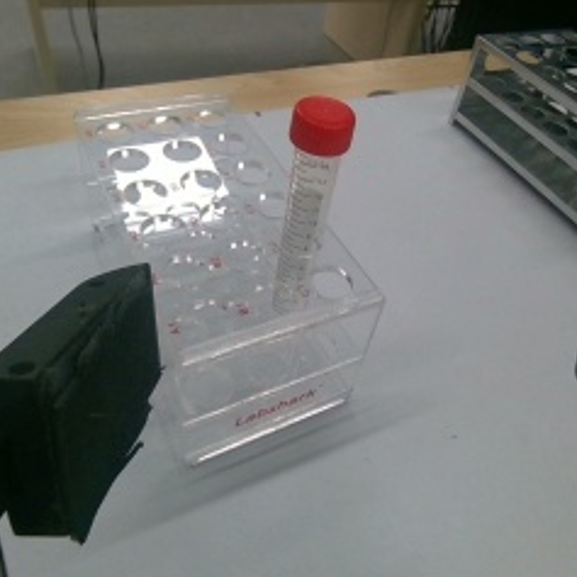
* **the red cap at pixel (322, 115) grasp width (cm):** 1.9
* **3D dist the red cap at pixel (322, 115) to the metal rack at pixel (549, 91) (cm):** 25.3
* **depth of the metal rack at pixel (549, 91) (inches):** 13.9
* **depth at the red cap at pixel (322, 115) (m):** 0.170
